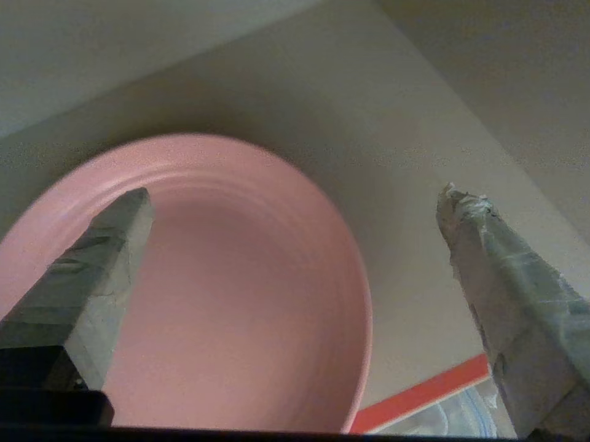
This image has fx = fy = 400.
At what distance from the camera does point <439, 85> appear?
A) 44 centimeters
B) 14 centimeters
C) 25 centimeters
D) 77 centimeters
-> C) 25 centimeters
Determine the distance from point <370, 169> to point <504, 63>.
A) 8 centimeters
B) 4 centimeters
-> A) 8 centimeters
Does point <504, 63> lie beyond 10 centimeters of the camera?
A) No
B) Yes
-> B) Yes
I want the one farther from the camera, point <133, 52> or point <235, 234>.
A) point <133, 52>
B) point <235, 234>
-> A) point <133, 52>
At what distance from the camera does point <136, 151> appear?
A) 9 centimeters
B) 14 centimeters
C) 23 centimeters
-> C) 23 centimeters
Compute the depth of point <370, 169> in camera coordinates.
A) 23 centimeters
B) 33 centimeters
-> A) 23 centimeters
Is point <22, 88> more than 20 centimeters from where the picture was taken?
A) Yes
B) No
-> A) Yes
